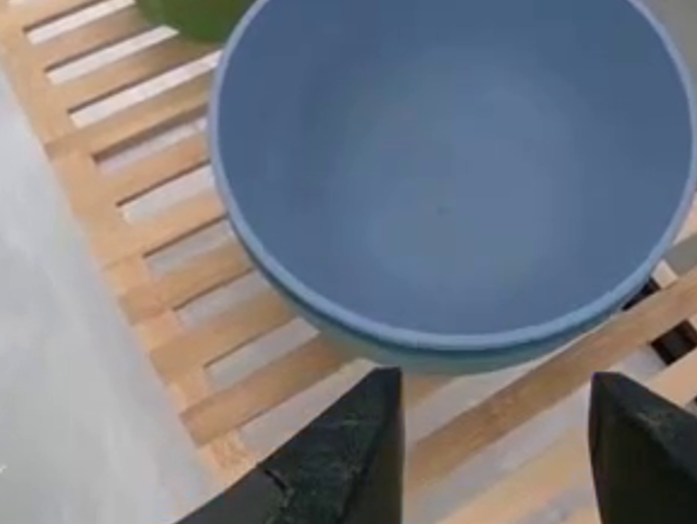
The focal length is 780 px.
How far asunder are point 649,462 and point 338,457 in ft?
0.11

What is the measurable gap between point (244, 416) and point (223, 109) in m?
0.11

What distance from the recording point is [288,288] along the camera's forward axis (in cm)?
21.2

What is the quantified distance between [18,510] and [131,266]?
0.21m

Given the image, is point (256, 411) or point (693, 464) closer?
point (693, 464)

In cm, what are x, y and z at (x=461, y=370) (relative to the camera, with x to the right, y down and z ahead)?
(3.6, 3.4, 24.2)

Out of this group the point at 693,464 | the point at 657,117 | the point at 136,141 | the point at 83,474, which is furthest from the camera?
the point at 83,474

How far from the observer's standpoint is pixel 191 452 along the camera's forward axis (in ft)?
1.50

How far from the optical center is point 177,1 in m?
0.34

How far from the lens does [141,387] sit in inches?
18.67

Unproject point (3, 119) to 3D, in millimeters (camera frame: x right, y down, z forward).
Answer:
(-241, -100, 575)

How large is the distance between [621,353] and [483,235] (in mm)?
75

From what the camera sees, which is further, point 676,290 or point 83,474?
point 83,474

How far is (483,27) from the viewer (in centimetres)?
28.2

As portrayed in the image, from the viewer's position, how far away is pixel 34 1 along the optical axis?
37.4cm

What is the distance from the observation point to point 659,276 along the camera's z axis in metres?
0.31

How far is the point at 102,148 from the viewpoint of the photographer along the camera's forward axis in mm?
334

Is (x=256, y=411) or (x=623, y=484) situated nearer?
(x=623, y=484)

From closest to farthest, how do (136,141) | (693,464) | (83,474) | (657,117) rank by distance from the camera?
(693,464)
(657,117)
(136,141)
(83,474)

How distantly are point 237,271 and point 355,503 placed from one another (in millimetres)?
240

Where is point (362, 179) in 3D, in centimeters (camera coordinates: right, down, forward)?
(0.6, -3.0, 28.5)

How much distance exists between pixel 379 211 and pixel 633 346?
4.43 inches

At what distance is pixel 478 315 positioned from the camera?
259 millimetres
